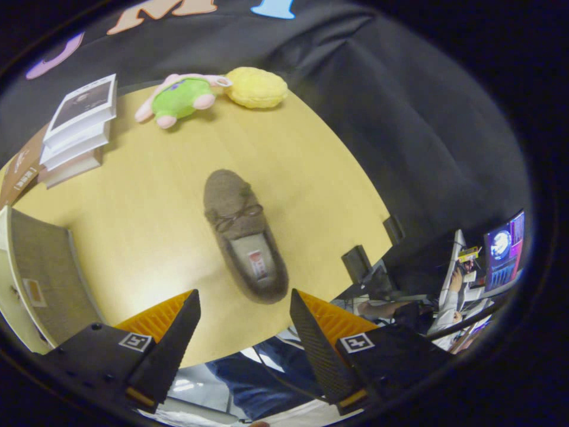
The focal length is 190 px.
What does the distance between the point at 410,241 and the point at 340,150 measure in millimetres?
813

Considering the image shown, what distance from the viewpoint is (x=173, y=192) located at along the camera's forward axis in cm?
29.8

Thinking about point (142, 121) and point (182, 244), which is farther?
point (142, 121)

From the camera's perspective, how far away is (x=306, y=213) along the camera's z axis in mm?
369

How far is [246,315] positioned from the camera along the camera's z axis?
0.865ft

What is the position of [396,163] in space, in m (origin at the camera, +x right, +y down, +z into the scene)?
(0.544, -0.272, 0.789)

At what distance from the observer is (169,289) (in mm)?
240

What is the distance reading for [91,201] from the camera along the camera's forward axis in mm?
225

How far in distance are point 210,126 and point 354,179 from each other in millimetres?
363

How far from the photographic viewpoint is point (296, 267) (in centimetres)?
32.3

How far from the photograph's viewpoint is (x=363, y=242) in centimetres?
39.2

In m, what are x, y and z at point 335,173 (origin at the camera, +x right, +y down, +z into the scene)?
(0.121, -0.105, 0.432)

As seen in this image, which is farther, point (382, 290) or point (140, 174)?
point (382, 290)

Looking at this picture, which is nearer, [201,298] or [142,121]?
[201,298]

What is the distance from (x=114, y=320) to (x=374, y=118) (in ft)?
3.779

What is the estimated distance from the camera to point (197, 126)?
36.5cm

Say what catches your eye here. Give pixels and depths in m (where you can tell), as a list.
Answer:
- brown moccasin shoe (243, 234): 0.240 m
- round yellow plush (256, 88): 0.369 m
- storage box (31, 278)
- bench (148, 207): 0.272 m

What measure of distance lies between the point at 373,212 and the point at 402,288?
1080 mm
